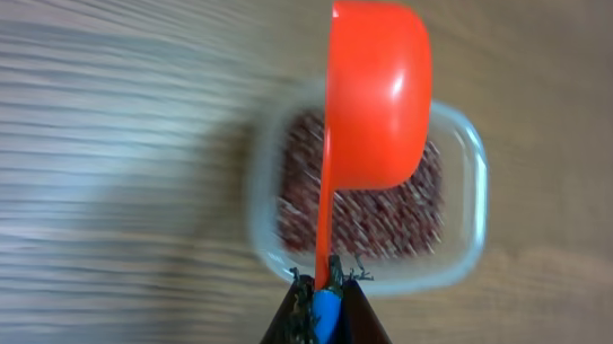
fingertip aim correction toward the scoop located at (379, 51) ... Right: 0.5 inches and up: 2.2 inches.
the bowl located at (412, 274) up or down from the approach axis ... Down.
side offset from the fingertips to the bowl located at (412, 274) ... Right: 1.8 inches.
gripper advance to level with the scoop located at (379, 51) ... 1.5 inches.
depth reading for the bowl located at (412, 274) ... 8.8 inches.
